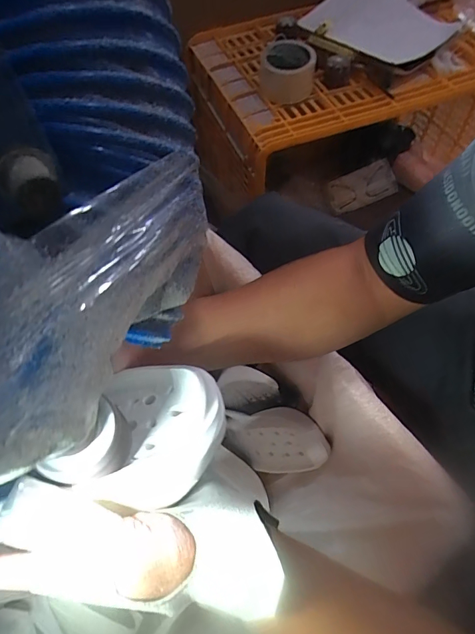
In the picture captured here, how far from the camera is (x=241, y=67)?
0.801 m

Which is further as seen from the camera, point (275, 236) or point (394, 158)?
point (394, 158)

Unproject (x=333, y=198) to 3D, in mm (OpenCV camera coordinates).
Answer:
(270, -334, 1107)

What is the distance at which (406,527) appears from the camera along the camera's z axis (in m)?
0.425

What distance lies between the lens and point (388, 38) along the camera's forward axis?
885 mm

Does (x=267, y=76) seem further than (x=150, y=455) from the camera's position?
Yes

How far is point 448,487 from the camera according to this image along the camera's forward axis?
1.328 feet

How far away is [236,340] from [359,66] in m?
0.652

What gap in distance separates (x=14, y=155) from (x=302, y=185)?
1.022 m

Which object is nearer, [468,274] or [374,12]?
[468,274]

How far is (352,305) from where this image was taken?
35.9cm

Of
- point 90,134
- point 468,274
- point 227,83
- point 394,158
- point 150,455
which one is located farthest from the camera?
point 394,158

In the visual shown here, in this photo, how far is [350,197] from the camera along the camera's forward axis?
112.0cm

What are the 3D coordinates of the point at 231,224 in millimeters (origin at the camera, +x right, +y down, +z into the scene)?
(-8, -124, 531)

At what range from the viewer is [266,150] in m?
0.646

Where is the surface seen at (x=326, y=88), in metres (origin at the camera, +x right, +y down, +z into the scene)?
(0.162, -0.414, 0.714)

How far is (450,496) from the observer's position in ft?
1.319

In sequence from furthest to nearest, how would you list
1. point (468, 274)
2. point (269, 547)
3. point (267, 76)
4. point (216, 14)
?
point (267, 76) > point (216, 14) > point (468, 274) > point (269, 547)

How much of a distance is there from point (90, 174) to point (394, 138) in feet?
3.812

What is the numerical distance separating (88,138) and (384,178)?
1.114 m

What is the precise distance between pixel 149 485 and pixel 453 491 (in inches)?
12.81

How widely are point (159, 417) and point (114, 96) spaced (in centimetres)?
19.4

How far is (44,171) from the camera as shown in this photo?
0.458 ft
